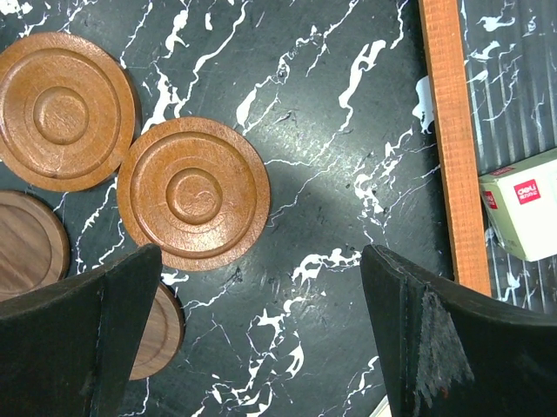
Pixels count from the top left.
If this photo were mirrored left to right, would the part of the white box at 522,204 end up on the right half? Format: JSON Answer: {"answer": "no"}
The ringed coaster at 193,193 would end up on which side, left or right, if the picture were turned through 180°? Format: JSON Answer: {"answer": "right"}
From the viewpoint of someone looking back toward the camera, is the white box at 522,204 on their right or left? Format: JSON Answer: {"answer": "left"}
